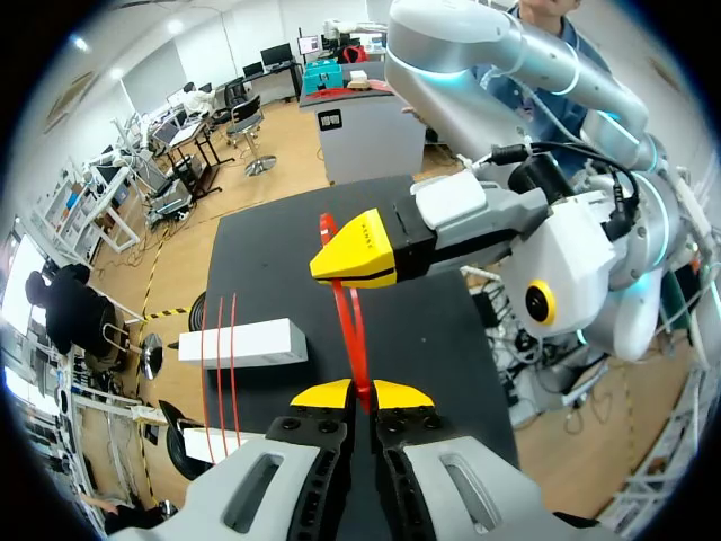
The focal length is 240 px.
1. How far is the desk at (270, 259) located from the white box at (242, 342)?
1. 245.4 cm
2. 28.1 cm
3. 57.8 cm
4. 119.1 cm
2
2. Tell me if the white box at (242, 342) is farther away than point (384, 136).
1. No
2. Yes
1
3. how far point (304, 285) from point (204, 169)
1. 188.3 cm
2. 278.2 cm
2
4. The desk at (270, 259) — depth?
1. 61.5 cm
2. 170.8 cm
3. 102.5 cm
1
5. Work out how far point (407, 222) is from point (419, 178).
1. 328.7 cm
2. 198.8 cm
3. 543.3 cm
2
